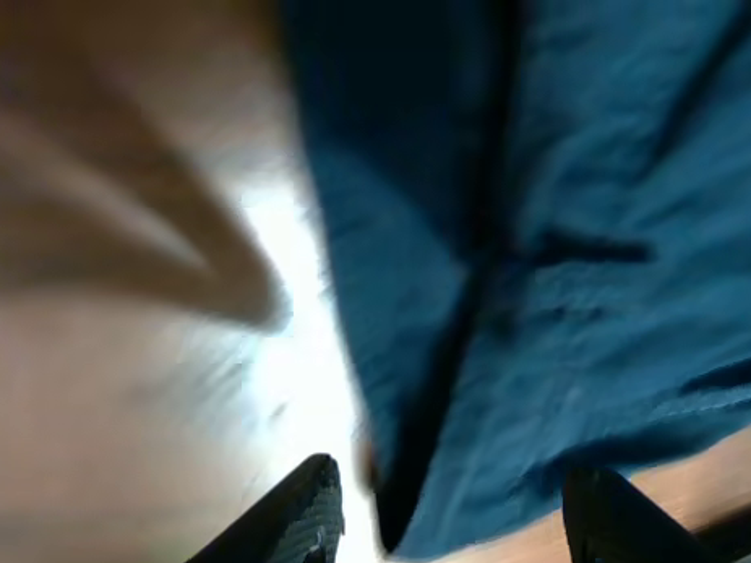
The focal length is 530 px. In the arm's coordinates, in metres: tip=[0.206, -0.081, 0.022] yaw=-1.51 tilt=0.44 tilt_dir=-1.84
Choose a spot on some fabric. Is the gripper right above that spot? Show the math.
Fabric: pixel (641, 185)
Going straight down, the gripper lands at: (384, 354)
Error right in the picture ≈ 0.065 m
Error up in the picture ≈ 0.033 m
Picture right, in the arm's axes = (cos(yaw), sin(yaw)) = (cos(-1.51), sin(-1.51)) = (0.061, -0.998)
Picture up, in the arm's axes = (-sin(yaw), cos(yaw)) = (0.998, 0.061)
Move = error right × picture right + error up × picture up = 0.065 × (0.061, -0.998) + 0.033 × (0.998, 0.061) = (0.037, -0.063) m
Target = tip + move = (0.206, -0.081) + (0.037, -0.063) = (0.243, -0.144) m
Length of the move = √(0.037² + (-0.063)²) = 0.073 m
Lined up (within 0.02 m)? 0.073 ≥ 0.02, so no
